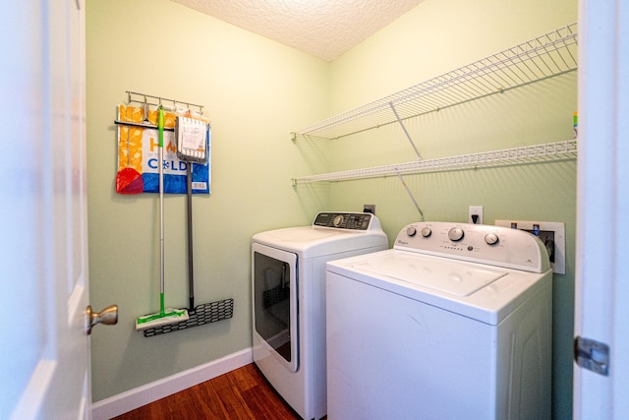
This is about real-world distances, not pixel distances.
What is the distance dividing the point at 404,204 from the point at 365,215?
295 millimetres

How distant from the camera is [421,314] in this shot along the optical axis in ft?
2.81

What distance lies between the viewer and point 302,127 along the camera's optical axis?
227 centimetres

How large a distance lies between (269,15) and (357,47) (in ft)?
2.54

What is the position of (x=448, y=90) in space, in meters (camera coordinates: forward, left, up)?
(1.45, -0.78, 0.70)

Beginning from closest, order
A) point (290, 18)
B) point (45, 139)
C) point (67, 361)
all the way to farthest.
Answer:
1. point (45, 139)
2. point (67, 361)
3. point (290, 18)

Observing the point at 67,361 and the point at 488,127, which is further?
the point at 488,127

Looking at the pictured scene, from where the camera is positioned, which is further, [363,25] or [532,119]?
[363,25]

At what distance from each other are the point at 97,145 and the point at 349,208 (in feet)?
5.91

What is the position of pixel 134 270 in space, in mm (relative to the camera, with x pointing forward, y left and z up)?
(1539, 1108, -368)

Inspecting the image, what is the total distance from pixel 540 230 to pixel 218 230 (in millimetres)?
1903

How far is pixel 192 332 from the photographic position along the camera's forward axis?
68.3 inches

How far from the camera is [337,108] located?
7.72 ft

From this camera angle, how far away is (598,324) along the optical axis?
0.41 metres

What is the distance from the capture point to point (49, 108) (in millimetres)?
391

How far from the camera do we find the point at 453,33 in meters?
1.52

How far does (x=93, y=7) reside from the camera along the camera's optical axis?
4.65 feet

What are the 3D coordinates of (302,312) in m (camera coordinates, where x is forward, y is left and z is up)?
(1.43, 0.07, -0.58)

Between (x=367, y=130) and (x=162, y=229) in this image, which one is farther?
(x=367, y=130)

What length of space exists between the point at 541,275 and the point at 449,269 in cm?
32

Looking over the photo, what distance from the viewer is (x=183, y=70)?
1700mm

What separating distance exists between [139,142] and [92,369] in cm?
135

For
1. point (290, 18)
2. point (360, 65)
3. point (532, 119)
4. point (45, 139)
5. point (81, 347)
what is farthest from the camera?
point (360, 65)
